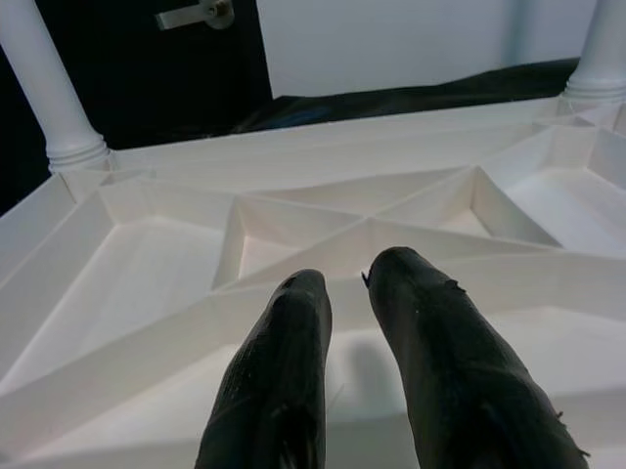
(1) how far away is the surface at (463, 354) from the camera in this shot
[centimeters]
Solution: approx. 6.1 cm
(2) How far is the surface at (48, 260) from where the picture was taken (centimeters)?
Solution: approx. 23.4 cm
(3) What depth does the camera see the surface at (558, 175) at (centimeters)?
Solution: approx. 28.4 cm
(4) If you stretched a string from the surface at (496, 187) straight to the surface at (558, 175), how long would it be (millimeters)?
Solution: approx. 85 mm
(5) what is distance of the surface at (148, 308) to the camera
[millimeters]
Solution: approx. 212 mm
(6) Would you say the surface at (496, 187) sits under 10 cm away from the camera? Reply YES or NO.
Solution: NO
